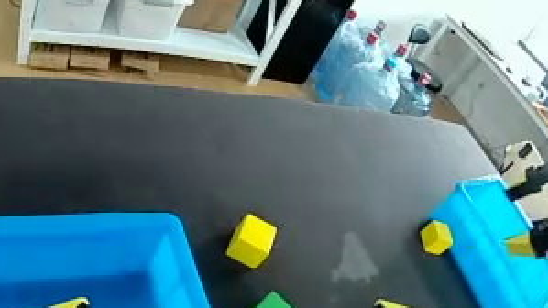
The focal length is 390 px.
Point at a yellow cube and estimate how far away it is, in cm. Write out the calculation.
Location: (252, 244)
Opposite edges: (241, 263), (263, 220)
Size in pixels = sqrt((263 - 241)**2 + (263 - 220)**2) = 48 px
Real size ~ 4.2 cm
Depth = focal length * real size / size in pixels = 390 * 4.2 / 48 = 34.1 cm
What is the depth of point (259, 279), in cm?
33.0
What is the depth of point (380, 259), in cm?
40.6
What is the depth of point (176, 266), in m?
0.246
